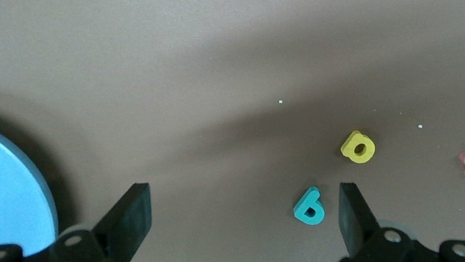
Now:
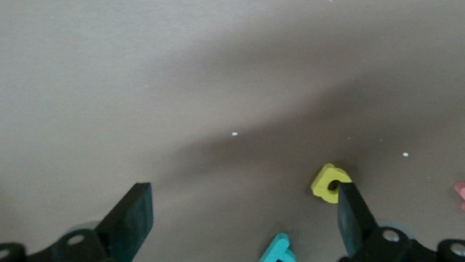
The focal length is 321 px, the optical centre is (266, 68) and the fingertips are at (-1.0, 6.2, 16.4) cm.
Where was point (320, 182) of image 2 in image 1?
[348, 145]
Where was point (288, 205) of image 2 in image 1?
[320, 163]
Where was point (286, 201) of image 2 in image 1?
[318, 160]
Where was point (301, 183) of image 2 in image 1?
[332, 146]
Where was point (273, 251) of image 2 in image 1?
[306, 201]
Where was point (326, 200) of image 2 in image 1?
[353, 160]
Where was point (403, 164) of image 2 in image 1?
[418, 134]
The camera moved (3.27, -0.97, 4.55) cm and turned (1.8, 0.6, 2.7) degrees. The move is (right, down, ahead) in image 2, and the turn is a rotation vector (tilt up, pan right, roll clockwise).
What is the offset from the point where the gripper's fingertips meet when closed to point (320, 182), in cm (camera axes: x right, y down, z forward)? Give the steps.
Same point in image 1: (348, 145)
Lens distortion: small
Corrected for the turn = (348, 145) rotated by (-1.8, -0.6, -2.7) degrees = (349, 152)
Disparity in y = 152 - 182 = -30 px
Pixels from centre = 152 - 68 = 84 px
Depth = (focal length · move down - pixels from centre · move ahead) / disparity = (321 · (-0.97) - 84 · 4.55) / (-30) = (-311.37 - 382.2) / (-30) = -693.57 / (-30) = 23.1 cm
Right of the camera = (x - centre x) · depth / focal length = (320 - 266) · 23.1 / 321 = 3.9 cm
Down from the camera = (y - centre y) · depth / focal length = (182 - 68) · 23.1 / 321 = 8.2 cm
Offset = (right, down, depth) - fingertips = (3.9, 8.2, 23.1) - (-1.0, 6.2, 16.4) = (4.9, 2.0, 6.7) cm
Between the fingers? no
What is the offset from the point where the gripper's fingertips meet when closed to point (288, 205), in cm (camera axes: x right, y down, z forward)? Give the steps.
Same point in image 1: (320, 163)
Lens distortion: small
Corrected for the turn = (320, 163) rotated by (-1.8, -0.6, -2.7) degrees = (322, 171)
Disparity in x = 322 - 288 = 34 px
Pixels from centre = 322 - 266 = 56 px
Depth = (focal length · move right - pixels from centre · move ahead) / disparity = (321 · 3.27 - 56 · 4.55) / 34 = (1049.67 - 254.8) / 34 = 794.87 / 34 = 23.4 cm
Right of the camera = (x - centre x) · depth / focal length = (288 - 266) · 23.4 / 321 = 1.6 cm
Down from the camera = (y - centre y) · depth / focal length = (205 - 68) · 23.4 / 321 = 10.0 cm
Offset = (right, down, depth) - fingertips = (1.6, 10.0, 23.4) - (-1.0, 6.2, 16.4) = (2.6, 3.8, 7.0) cm
Between the fingers? no
